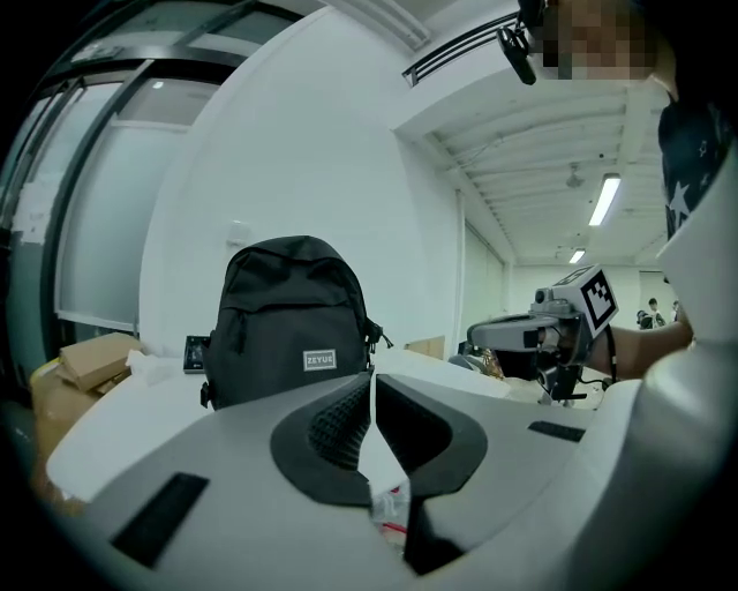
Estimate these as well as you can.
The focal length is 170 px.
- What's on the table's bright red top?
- The table top is white, not red, and a bag is standing on it.
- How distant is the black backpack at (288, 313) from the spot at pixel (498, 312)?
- 517.1 centimetres
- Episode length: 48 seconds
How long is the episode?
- The episode is 48 seconds long.
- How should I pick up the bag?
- Grip its top handle and lift.
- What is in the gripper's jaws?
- The gripper seems to be holding a thin white strip or packet with some red on its lower part.
